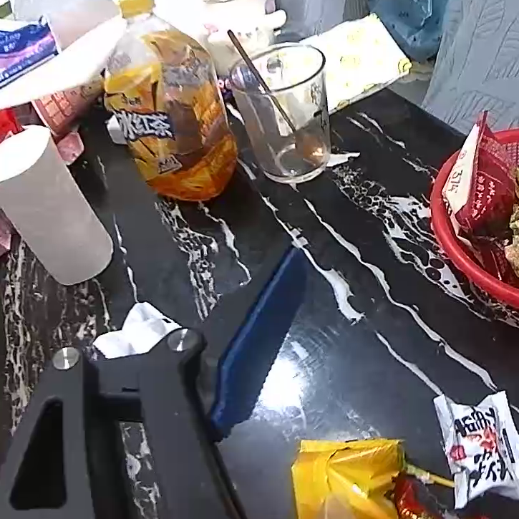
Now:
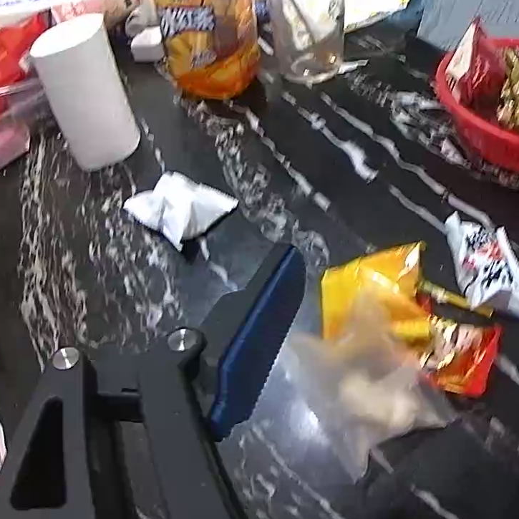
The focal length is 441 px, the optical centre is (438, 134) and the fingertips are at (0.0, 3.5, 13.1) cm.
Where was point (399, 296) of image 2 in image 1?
[371, 503]
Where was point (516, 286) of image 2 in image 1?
[510, 478]
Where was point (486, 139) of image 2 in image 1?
[489, 288]
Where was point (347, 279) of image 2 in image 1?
[317, 475]
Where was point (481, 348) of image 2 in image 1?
out of view
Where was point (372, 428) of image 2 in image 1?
out of view
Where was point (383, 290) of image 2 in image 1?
[353, 495]
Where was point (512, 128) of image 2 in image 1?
out of view
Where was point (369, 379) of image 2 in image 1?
out of view
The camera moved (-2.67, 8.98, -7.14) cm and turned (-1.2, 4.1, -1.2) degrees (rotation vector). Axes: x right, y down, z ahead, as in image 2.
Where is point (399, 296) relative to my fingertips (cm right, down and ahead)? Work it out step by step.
Same point in image 1: (371, 503)
Lens distortion: too large to triangulate
Depth ≈ 22.9 cm
Right of the camera ≈ -2.1 cm
Down from the camera ≈ 8.9 cm
Offset = (right, down, depth) − fingertips = (-2.1, 8.9, 22.9) − (0.0, 3.5, 13.1) = (-2.1, 5.4, 9.8) cm
Between the fingers? no
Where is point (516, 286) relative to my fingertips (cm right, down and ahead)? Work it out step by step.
Same point in image 1: (510, 478)
Lens distortion: too large to triangulate
Depth ≈ 28.6 cm
Right of the camera ≈ 5.3 cm
Down from the camera ≈ 10.4 cm
Offset = (right, down, depth) − fingertips = (5.3, 10.4, 28.6) − (0.0, 3.5, 13.1) = (5.3, 6.9, 15.5) cm
Between the fingers? no
